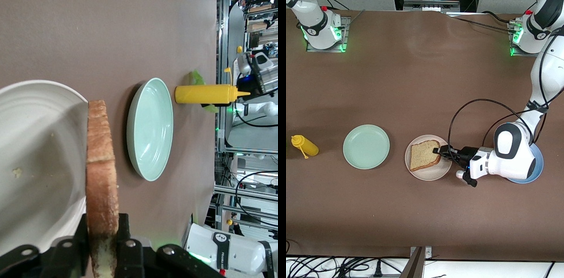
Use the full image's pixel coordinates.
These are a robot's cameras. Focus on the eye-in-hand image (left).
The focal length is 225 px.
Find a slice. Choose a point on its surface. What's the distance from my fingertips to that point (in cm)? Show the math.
Where the fingertips would meet: at (104, 226), depth ≈ 16.4 cm
Slice: at (101, 185), depth ≈ 12.4 cm
Ahead = object depth − fingertip depth = 12.4 − 16.4 = -4.0 cm
Right of the fingertips ≈ 0.1 cm
Down from the fingertips ≈ -3.8 cm
Straight-line distance = √(ahead² + right² + down²) = √((-4.0)² + 0.1² + (-3.8)²) = 5.5 cm
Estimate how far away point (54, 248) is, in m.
0.116
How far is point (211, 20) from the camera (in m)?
1.085
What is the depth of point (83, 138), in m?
0.285
